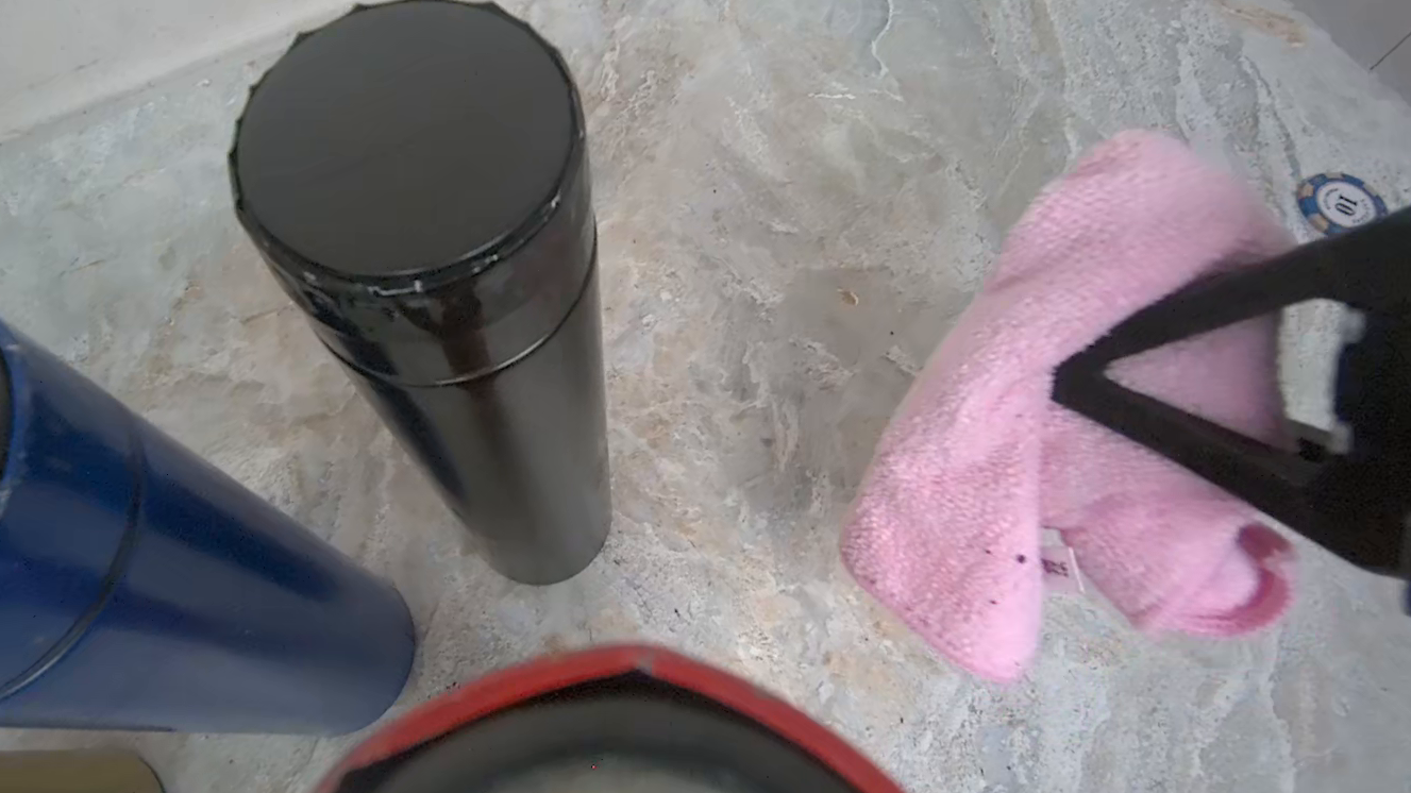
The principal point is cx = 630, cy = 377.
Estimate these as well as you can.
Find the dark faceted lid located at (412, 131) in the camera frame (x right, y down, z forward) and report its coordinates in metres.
[-0.034, -0.047, 0.125]
